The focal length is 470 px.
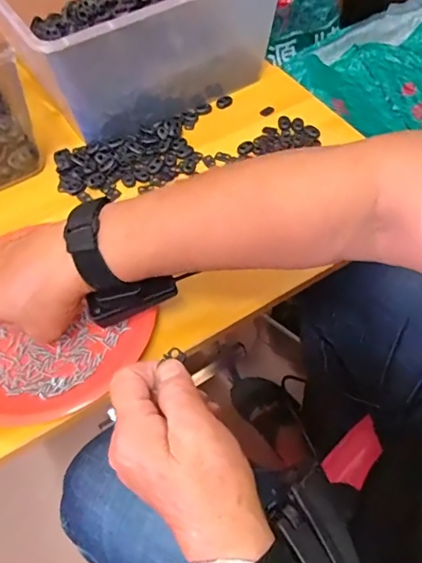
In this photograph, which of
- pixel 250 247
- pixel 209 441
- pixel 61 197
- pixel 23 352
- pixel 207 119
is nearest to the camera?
pixel 209 441

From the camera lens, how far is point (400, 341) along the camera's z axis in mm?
471

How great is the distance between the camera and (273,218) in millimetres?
295

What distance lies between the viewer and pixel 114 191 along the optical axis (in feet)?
1.69

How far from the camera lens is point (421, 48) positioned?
36.23 inches

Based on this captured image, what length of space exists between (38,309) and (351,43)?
2.865 ft

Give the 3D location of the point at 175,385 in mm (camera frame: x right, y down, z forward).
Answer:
(-20, 59, 264)

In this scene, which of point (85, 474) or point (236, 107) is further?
point (236, 107)

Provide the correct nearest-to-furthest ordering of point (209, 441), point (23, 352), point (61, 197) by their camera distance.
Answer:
1. point (209, 441)
2. point (23, 352)
3. point (61, 197)

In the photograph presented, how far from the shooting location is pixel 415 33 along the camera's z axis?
3.088 feet

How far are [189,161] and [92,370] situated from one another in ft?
0.86

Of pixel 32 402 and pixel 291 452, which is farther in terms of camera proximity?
pixel 291 452

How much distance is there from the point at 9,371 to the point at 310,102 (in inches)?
17.89

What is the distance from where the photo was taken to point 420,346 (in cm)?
45.8

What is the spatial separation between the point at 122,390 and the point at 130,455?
36 mm

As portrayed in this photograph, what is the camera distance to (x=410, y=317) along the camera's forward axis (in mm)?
457

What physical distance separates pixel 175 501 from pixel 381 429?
321 mm

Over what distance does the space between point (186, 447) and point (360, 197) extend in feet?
0.56

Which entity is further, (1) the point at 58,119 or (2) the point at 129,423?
(1) the point at 58,119

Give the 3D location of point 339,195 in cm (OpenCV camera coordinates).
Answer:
(7.6, -5.1, 27.6)

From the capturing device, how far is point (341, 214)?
282mm

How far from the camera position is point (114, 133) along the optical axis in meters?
0.54

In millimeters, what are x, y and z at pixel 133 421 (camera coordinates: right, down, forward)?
(-42, 77, 255)
